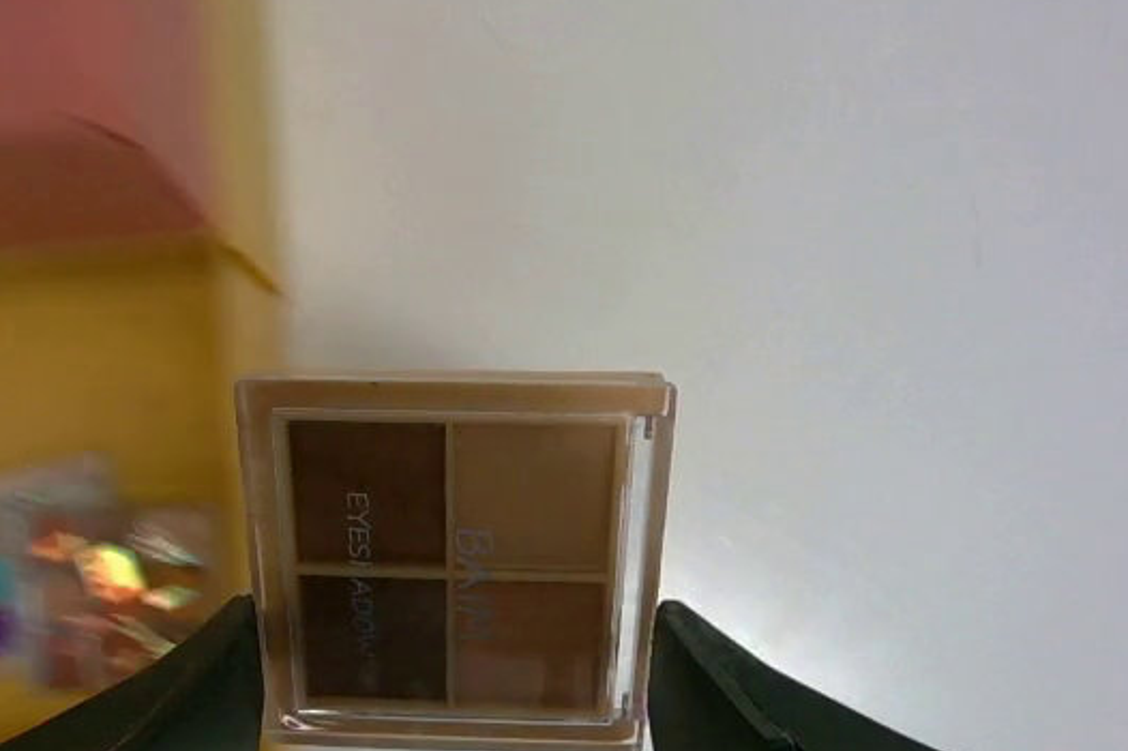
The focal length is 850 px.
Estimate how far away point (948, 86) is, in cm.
29.7
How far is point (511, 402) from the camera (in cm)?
12.2
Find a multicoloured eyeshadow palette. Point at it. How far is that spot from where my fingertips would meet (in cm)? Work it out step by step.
Where the fingertips would meet: pixel (460, 618), depth ≈ 14.9 cm
Multicoloured eyeshadow palette: pixel (457, 528), depth ≈ 12.8 cm
Forward = object depth − fingertip depth = 12.8 − 14.9 = -2.1 cm
Right of the fingertips ≈ 0.0 cm
Down from the fingertips ≈ -1.7 cm
Distance = √(forward² + right² + down²) = √((-2.1)² + 0.0² + (-1.7)²) = 2.7 cm
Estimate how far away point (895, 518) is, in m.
0.297
